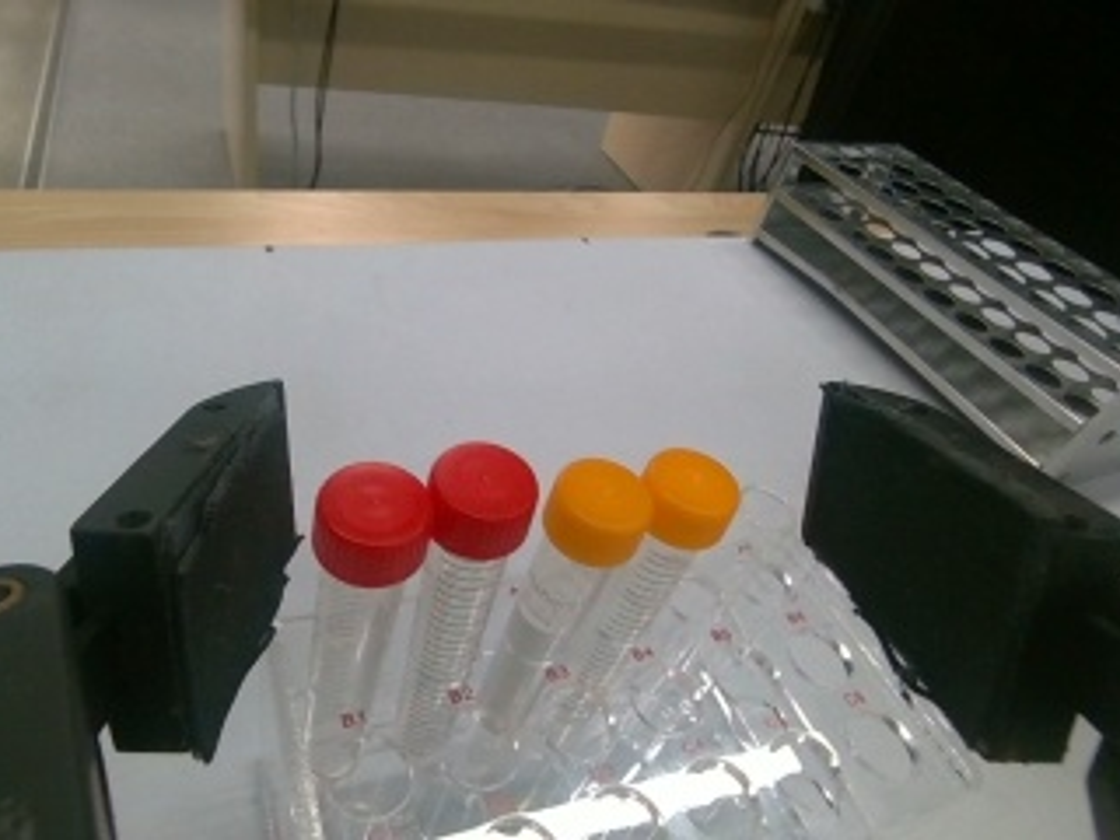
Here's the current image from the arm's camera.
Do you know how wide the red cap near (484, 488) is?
1.9 cm
